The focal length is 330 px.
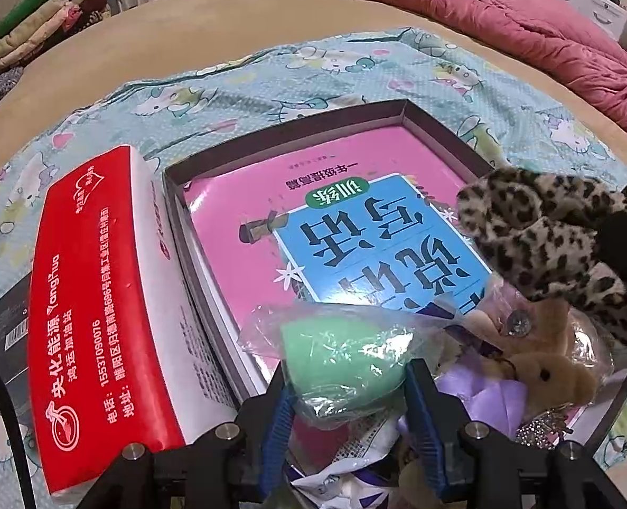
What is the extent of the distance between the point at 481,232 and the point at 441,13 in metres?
0.75

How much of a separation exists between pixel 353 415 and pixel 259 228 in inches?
5.87

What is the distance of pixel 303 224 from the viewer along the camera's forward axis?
221mm

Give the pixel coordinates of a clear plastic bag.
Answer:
[341,358]

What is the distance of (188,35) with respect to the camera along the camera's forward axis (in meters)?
0.53

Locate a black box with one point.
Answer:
(6, 334)

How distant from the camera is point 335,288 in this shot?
0.633 feet

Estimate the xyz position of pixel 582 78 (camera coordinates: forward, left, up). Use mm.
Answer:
(392, -495, 365)

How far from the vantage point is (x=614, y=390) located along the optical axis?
0.423 ft

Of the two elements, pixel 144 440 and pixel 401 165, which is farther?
pixel 401 165

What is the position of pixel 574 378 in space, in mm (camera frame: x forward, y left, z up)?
(103, -117, -54)

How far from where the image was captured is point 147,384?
87 millimetres

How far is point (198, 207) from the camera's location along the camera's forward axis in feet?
0.73

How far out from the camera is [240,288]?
193 mm

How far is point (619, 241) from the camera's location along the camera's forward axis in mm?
72

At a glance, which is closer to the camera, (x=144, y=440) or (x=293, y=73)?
(x=144, y=440)

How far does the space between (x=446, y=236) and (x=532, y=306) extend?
9.2cm

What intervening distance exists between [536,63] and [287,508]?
0.77 meters

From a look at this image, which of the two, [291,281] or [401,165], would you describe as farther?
[401,165]

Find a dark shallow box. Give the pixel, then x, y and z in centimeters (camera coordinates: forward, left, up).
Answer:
[404,108], at (28.1, -8.3, 14.2)
